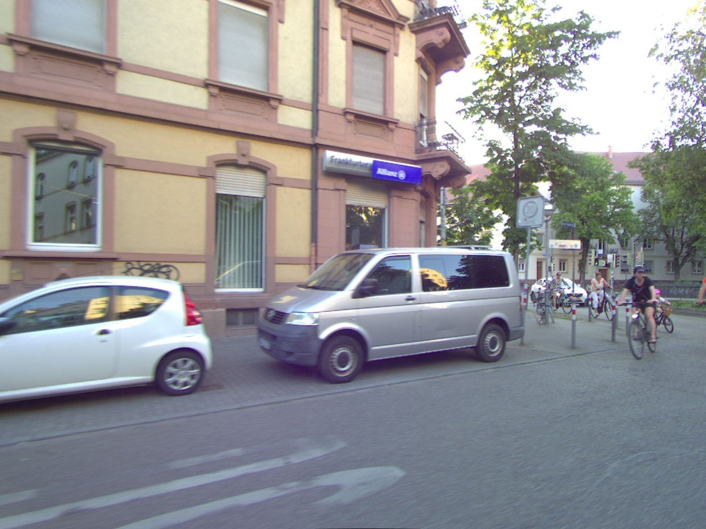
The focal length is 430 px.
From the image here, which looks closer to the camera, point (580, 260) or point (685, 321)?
point (685, 321)

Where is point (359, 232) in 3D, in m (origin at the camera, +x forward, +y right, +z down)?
(16.94, 0.26, -1.20)

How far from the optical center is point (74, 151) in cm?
974

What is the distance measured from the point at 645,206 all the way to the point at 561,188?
2067 inches

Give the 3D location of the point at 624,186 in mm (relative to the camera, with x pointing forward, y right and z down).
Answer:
(46247, 29593, -8176)

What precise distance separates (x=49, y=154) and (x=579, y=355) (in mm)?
11831

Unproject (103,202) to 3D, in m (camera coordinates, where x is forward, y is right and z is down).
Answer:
(8.90, -4.96, -1.20)

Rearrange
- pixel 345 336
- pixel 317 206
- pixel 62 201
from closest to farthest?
pixel 345 336, pixel 317 206, pixel 62 201

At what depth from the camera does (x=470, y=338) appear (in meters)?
7.45

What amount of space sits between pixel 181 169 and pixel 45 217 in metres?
5.32

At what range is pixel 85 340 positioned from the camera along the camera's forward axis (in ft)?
16.7

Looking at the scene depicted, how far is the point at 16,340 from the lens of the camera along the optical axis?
4.82 metres

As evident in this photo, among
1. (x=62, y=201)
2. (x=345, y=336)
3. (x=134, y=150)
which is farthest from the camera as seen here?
(x=62, y=201)

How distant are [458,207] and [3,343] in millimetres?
19952

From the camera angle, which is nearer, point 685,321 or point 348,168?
point 348,168

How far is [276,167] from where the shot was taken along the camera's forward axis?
1060 cm

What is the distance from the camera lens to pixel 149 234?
9.29 metres

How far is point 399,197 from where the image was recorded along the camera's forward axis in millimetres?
12229

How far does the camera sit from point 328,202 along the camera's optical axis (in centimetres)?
1114

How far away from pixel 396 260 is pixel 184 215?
5092mm

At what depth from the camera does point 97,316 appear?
525 centimetres

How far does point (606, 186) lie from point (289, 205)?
52.4m

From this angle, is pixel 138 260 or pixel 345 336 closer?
pixel 345 336
